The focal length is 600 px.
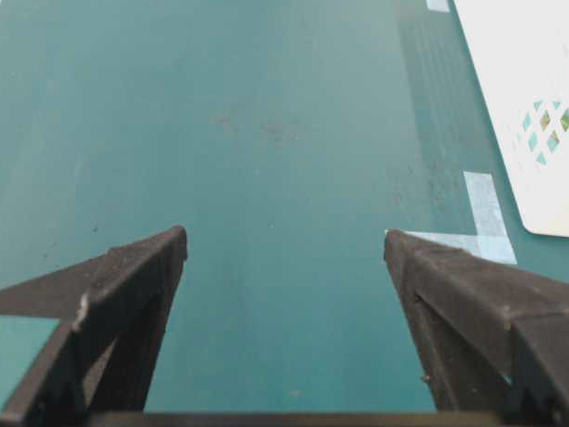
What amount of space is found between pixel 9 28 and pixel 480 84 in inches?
12.27

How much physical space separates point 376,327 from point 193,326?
0.285 feet

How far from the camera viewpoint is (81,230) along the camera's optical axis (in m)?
0.291

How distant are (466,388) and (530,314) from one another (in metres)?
0.033

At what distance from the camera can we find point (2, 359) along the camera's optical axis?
0.078m

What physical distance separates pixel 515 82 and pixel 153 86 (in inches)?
8.62

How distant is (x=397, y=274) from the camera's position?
147 millimetres

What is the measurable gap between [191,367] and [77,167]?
128 millimetres

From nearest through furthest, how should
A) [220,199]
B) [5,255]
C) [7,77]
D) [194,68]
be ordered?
[5,255]
[220,199]
[7,77]
[194,68]

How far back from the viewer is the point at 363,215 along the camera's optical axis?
32.9 cm

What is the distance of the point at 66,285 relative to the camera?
0.103m

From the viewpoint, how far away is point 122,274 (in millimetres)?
110

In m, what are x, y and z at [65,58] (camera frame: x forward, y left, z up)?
(0.366, 0.134, 0.095)

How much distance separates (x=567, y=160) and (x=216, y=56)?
221mm

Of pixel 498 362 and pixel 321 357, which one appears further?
pixel 321 357

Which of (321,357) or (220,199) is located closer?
(321,357)

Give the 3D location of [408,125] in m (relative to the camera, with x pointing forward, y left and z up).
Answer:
(0.382, -0.079, 0.056)

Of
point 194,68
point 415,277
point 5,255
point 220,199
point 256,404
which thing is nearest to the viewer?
point 415,277

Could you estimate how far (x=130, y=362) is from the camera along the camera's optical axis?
122mm

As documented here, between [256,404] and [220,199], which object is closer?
[256,404]

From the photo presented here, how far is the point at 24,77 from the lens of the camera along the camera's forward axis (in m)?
0.350

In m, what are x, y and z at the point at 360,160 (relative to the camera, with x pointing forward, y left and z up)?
(0.355, -0.045, 0.032)

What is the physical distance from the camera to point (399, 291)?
0.482 feet
